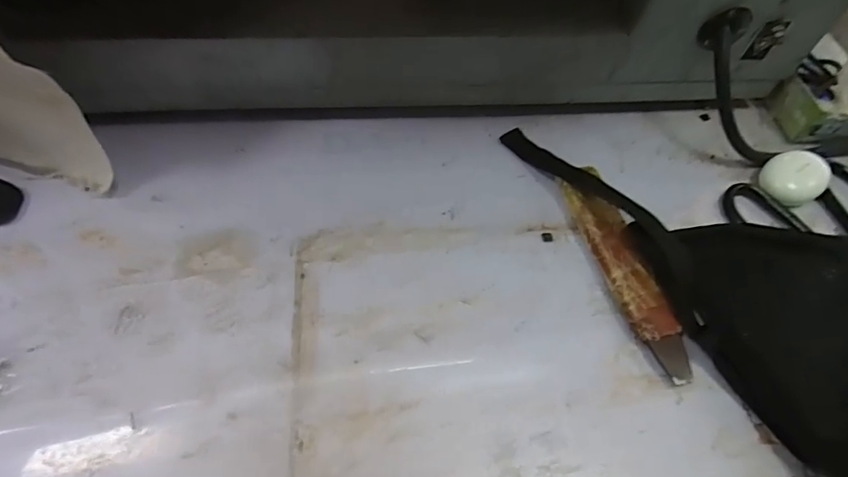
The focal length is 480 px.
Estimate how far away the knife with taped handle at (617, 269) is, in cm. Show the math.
Opposite edges: (580, 191), (684, 385)
True size ≈ 16.9 cm
Size in pixels = √((684 − 580)² + (385 − 191)²) = 220 px
Depth = focal length × true size / size in pixels = 480 × 16.9 / 220 = 36.9 cm
